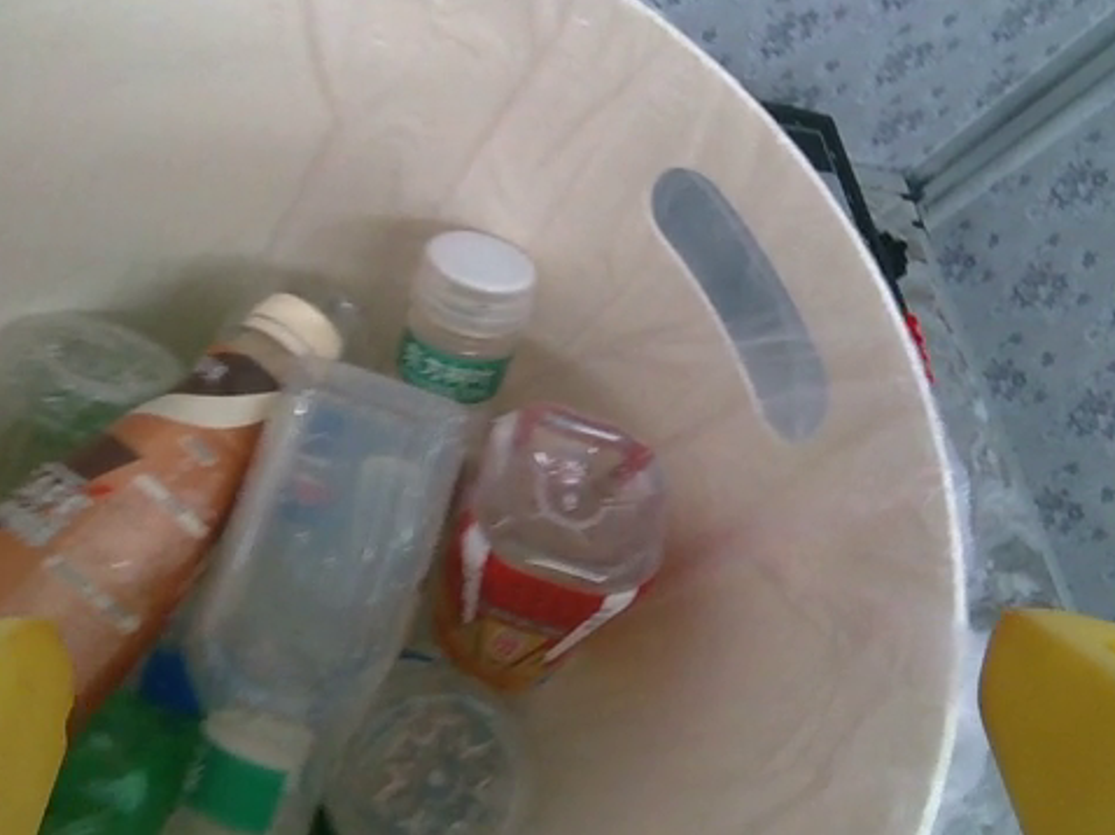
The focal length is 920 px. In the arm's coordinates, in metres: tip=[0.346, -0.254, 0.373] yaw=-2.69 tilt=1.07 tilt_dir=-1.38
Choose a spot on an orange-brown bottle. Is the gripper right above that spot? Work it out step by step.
Orange-brown bottle: at (94, 549)
Going straight down, the gripper lands at: (198, 812)
Error right in the image: about -0.043 m
Error up in the image: about 0.060 m
Image right, in the arm's axes = (cos(yaw), sin(yaw)) = (cos(-2.69), sin(-2.69)) = (-0.900, -0.436)
Image up, in the arm's axes = (-sin(yaw), cos(yaw)) = (0.436, -0.900)
Move = error right * image right + error up * image up = -0.043 * (-0.900, -0.436) + 0.060 * (0.436, -0.900) = (0.065, -0.035) m
Goal = tip + move = (0.346, -0.254) + (0.065, -0.035) = (0.411, -0.289) m
Distance to move = sqrt(0.065^2 + (-0.035)^2) = 0.074 m
Lined up (within 0.02 m)? 0.074 >= 0.02, so no
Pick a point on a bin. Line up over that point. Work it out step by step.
Bin: at (152, 78)
Going straight down, the gripper lands at: (198, 812)
Error right in the image: about -0.058 m
Error up in the image: about 0.173 m
Image right, in the arm's axes = (cos(yaw), sin(yaw)) = (cos(-2.69), sin(-2.69)) = (-0.900, -0.436)
Image up, in the arm's axes = (-sin(yaw), cos(yaw)) = (0.436, -0.900)
Move = error right * image right + error up * image up = -0.058 * (-0.900, -0.436) + 0.173 * (0.436, -0.900) = (0.128, -0.130) m
Goal = tip + move = (0.346, -0.254) + (0.128, -0.130) = (0.474, -0.384) m
Distance to move = sqrt(0.128^2 + (-0.130)^2) = 0.182 m
Lined up before the move (within 0.02 m)? 0.182 >= 0.02, so no
